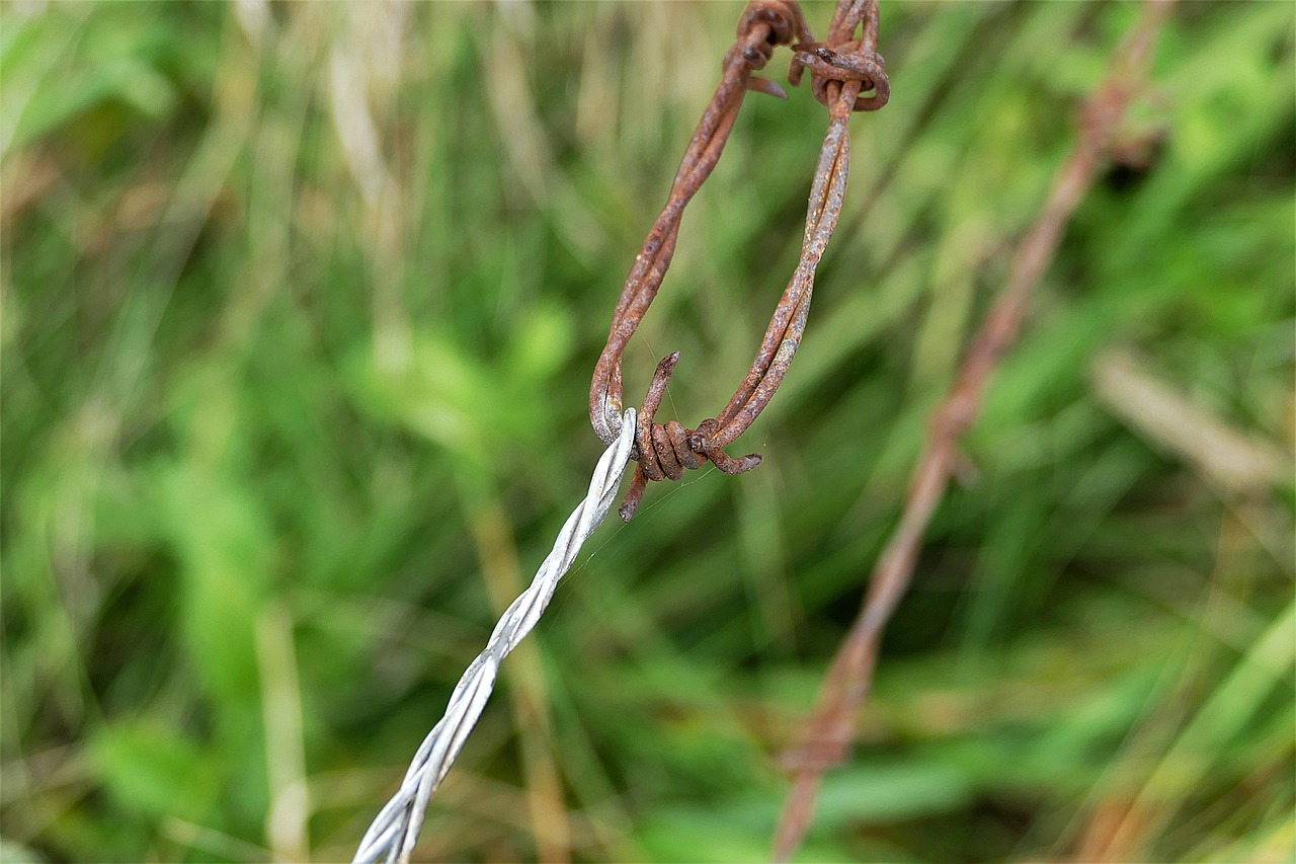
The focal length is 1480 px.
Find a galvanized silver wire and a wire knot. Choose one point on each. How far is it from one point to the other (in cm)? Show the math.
Galvanized silver wire: pixel (485, 665), depth ≈ 25.1 cm
Wire knot: pixel (672, 444), depth ≈ 26.9 cm
Gap in the image plane ≈ 5.0 cm
Depth gap = 26.9 - 25.1 = 1.8 cm
Total distance = √(gap in the image plane² + depth gap²) = √(5.0² + 1.8²) = 5.3 cm
